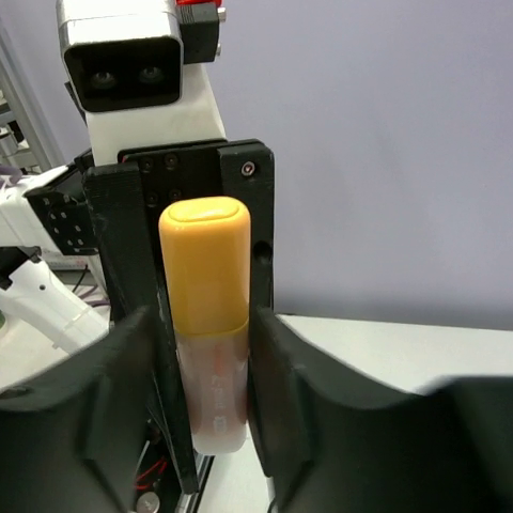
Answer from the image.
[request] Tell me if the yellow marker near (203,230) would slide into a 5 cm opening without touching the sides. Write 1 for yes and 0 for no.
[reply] 1
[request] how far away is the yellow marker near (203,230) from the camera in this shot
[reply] About 11 cm.
